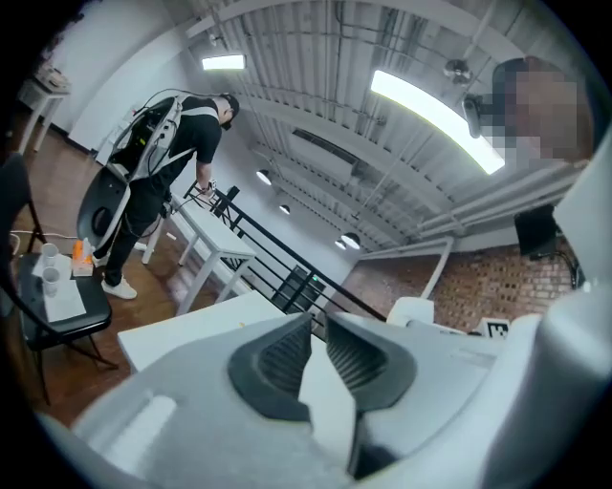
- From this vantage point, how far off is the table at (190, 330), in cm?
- Around 24 cm
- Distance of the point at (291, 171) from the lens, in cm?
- Around 362 cm
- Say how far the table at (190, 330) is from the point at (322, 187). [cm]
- Around 363 cm
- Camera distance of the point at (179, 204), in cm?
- Around 89 cm
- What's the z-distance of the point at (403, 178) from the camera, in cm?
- Around 162 cm
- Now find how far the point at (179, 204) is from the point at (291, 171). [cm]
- Around 321 cm
